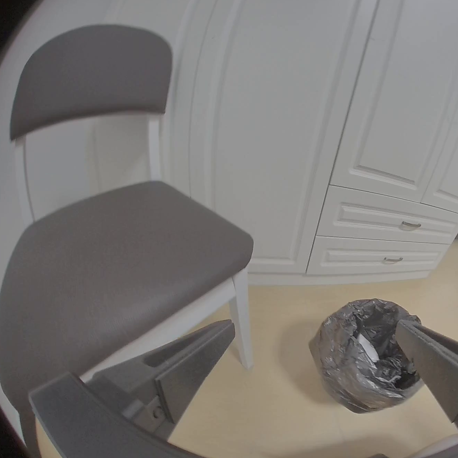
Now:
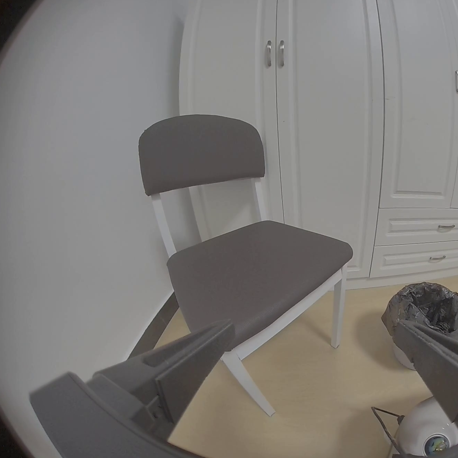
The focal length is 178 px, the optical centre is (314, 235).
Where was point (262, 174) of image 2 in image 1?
[161, 109]
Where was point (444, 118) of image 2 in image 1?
[439, 90]
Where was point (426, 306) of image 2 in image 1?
[374, 329]
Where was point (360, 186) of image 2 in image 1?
[307, 148]
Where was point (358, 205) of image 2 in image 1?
[300, 174]
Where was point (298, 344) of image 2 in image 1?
hidden
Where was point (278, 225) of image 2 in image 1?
[163, 188]
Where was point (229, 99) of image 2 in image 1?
[154, 11]
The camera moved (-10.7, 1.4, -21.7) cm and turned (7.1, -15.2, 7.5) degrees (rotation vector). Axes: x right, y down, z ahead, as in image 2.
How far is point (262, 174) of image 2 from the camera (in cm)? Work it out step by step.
Match in image 1: (161, 109)
Lens distortion: too large to triangulate
Depth by eye: about 60.1 cm
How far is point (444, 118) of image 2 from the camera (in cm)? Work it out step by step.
Match in image 1: (439, 90)
Lens distortion: too large to triangulate
Depth by eye: about 57.1 cm
